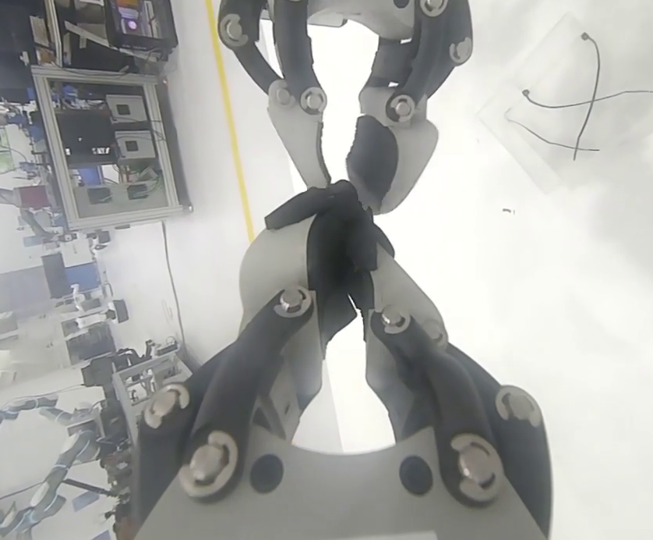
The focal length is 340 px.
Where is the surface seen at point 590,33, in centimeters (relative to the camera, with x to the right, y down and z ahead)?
(20.5, -18.4, 23.7)

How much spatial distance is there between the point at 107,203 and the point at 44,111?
787 millimetres

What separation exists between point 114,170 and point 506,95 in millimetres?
3411

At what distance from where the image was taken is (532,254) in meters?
0.324

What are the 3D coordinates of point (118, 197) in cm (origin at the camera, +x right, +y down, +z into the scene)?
(-177.1, -65.0, 302.0)

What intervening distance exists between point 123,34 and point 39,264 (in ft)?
11.511

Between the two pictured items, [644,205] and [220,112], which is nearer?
[644,205]

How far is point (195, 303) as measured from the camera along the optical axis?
12.572 feet

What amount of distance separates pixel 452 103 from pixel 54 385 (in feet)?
18.664

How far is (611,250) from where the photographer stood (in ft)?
0.896

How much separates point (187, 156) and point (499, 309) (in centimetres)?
318.4

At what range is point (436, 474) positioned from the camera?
0.065 m

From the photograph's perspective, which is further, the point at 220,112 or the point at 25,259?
the point at 25,259

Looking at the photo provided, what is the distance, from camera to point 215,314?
11.305 ft

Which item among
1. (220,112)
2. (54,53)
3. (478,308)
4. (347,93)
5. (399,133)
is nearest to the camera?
(399,133)

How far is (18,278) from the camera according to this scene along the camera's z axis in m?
4.569

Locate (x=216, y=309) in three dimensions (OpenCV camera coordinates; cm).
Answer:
(-101.2, 32.5, 337.5)

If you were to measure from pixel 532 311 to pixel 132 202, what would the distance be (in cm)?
337.9

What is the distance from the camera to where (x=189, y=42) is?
2.404m

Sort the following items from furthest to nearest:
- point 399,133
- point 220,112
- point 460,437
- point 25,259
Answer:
point 25,259, point 220,112, point 399,133, point 460,437

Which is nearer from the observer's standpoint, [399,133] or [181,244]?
[399,133]

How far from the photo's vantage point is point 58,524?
13.683 feet

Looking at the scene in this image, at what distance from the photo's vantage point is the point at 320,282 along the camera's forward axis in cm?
11.3
